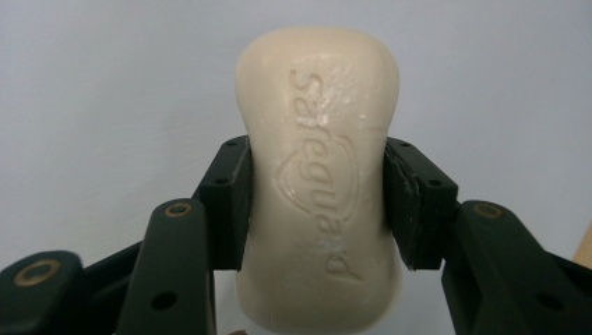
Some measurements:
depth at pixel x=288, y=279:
8.2 centimetres
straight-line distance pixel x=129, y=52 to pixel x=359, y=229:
13.6 centimetres
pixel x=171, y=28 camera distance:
14.6 centimetres
